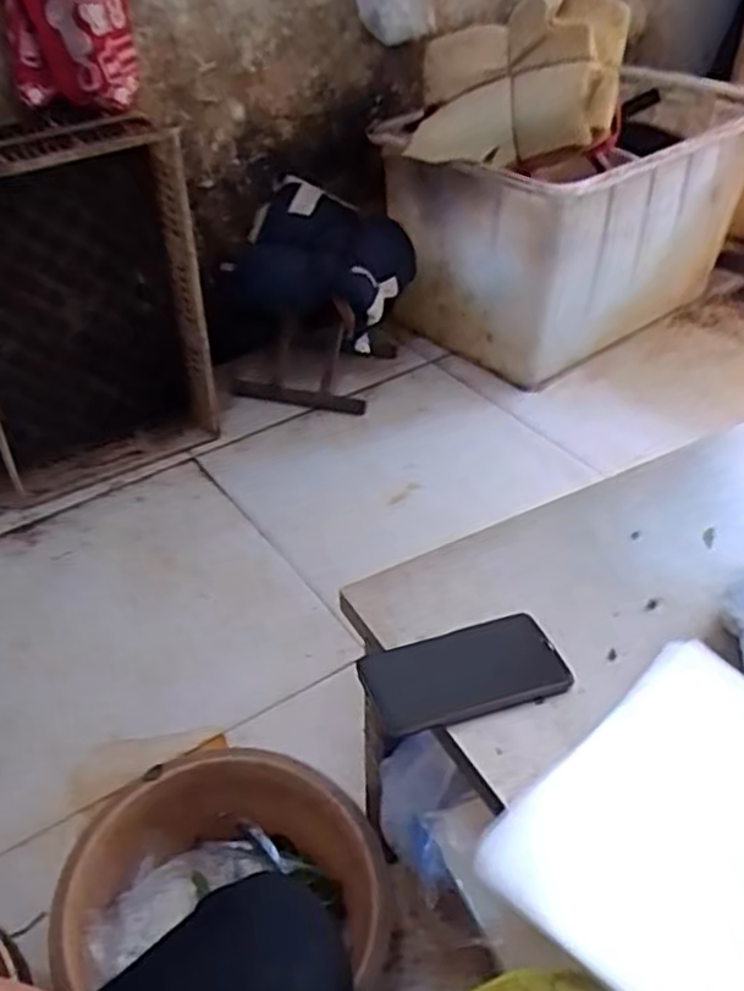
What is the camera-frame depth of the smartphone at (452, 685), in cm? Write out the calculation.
Edges: (370, 703), (556, 649)
Actual span across the line of sight ≈ 14.9 cm
Span in pixels = √((556 − 370)² + (703 − 649)²) = 194 px
Focal length ≈ 820 px
Distance = focal length × actual span ÷ span in pixels = 820 × 14.9 ÷ 194 = 63.0 cm
